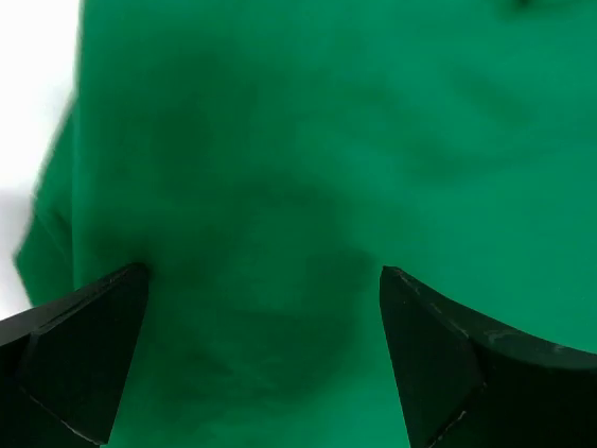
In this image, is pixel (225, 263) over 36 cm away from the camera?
Nope.
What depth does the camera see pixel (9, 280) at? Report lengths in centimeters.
15.0 cm or so.
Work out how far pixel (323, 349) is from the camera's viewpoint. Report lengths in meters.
It's roughly 0.183 m from the lens.
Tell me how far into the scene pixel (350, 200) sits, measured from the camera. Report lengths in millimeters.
Close to 162 mm.
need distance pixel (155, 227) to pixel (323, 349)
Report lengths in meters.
About 0.090 m, straight-line.
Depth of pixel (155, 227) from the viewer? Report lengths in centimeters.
Pixel (155, 227) sits about 15.0 cm away.
